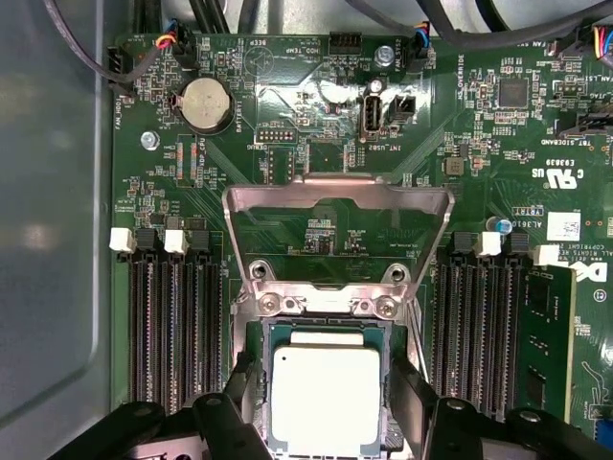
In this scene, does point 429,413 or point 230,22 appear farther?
point 230,22

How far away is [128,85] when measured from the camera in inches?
6.01

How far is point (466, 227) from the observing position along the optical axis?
15.4 centimetres

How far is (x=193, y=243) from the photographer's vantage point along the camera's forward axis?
0.140m

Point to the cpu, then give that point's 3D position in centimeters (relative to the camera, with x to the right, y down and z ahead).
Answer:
(326,407), at (0.9, 6.8, 15.0)

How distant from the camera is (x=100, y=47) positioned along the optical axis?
14.8 centimetres

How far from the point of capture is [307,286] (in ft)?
0.488

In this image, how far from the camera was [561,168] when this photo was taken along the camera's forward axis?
0.500 ft

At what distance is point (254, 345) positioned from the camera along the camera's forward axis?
0.514 feet

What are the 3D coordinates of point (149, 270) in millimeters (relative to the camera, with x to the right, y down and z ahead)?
(-63, 14, 154)

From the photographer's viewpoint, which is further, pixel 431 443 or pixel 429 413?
pixel 429 413

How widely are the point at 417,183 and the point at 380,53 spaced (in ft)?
0.178

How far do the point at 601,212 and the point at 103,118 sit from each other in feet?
0.676

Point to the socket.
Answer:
(261, 403)

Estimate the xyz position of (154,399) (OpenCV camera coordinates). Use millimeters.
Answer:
(-63, 68, 158)

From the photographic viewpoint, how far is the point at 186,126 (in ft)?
0.512

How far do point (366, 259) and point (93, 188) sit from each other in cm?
11.3

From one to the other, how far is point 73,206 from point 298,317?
0.094 m

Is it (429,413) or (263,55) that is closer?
(429,413)
